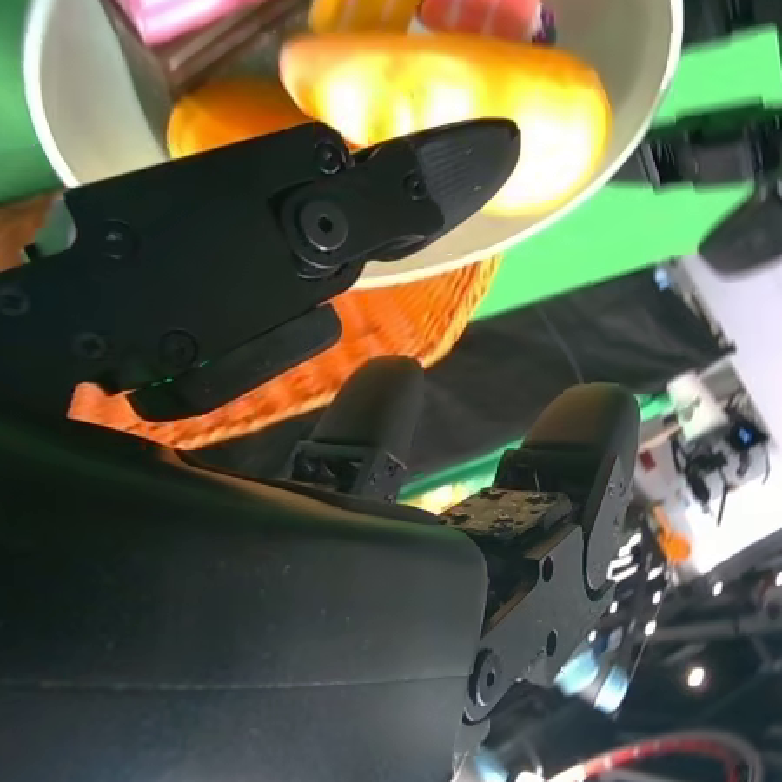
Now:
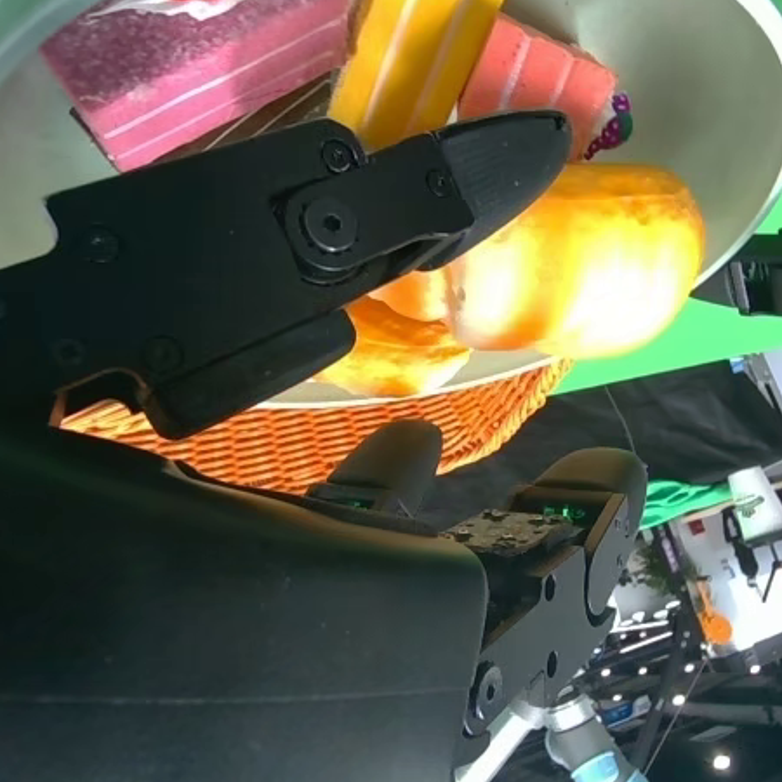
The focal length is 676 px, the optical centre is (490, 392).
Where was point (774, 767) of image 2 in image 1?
[743, 674]
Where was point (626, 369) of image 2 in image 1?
[558, 280]
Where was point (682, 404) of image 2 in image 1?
[615, 322]
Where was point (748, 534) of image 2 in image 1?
[690, 436]
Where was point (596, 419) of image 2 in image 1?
[538, 346]
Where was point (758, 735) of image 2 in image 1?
[726, 648]
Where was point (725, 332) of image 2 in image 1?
[644, 236]
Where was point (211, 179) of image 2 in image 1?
on the gripper
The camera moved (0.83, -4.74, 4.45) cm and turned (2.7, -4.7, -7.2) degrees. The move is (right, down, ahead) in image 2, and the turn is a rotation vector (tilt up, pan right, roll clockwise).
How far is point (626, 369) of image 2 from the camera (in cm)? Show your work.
In image 1: (558, 280)
Lens distortion: small
With the camera's turn undone = (558, 280) rotated by (-2.7, 4.7, 7.2) degrees = (626, 324)
Disparity in y = 324 - 369 = -45 px
Pixels from centre = 324 - 392 = -68 px
Depth = (focal length · move down - pixels from centre · move ahead) / disparity = (676 · (-4.74) - (-68) · 4.45) / (-45) = (-3204.24 - (-302.6)) / (-45) = -2901.64 / (-45) = 64.5 cm
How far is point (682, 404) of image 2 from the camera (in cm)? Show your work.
In image 1: (615, 322)
Lens distortion: small
With the camera's turn undone = (615, 322) rotated by (-2.7, 4.7, 7.2) degrees = (679, 373)
Disparity in y = 373 - 404 = -31 px
Pixels from centre = 373 - 392 = -19 px
Depth = (focal length · move down - pixels from centre · move ahead) / disparity = (676 · (-4.74) - (-19) · 4.45) / (-31) = (-3204.24 - (-84.55)) / (-31) = -3119.69 / (-31) = 100.6 cm
